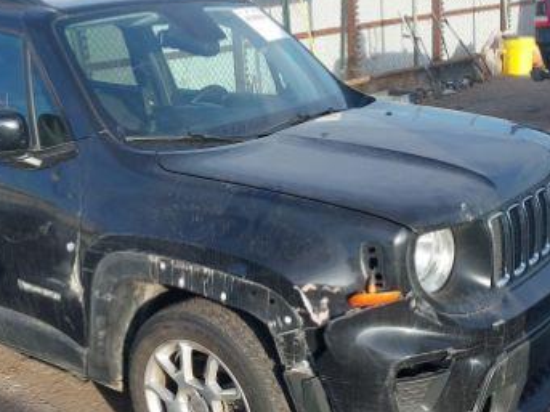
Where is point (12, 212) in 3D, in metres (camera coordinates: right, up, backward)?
(-1.15, -0.03, -3.57)

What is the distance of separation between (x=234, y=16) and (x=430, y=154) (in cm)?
161

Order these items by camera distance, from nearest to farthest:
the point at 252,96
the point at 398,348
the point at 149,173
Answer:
the point at 398,348 < the point at 149,173 < the point at 252,96

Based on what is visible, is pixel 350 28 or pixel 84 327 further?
pixel 350 28

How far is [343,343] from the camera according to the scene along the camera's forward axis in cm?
270

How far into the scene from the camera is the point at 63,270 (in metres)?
3.46

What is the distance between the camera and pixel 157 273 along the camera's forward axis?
3.09 meters

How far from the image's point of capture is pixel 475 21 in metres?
16.2

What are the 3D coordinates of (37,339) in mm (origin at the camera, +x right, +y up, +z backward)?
(-1072, -600, -3673)

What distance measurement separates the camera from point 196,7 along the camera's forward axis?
4.28 metres

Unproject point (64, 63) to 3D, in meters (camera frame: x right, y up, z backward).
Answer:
(-0.88, 0.60, -3.50)

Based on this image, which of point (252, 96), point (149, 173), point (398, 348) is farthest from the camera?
point (252, 96)

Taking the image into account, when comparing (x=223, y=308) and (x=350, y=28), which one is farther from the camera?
(x=350, y=28)

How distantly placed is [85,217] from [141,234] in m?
0.34

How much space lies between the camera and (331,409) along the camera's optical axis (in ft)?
9.23

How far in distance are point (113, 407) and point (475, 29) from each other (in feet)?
44.9

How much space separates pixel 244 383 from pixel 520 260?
1.11m

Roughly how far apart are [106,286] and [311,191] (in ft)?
3.17

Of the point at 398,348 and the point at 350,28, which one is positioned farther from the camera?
the point at 350,28

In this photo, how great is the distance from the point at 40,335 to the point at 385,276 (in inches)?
68.4

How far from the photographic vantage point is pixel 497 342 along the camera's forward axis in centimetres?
280

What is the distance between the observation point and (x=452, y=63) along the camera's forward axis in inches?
569

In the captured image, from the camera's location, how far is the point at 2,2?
3.88 metres
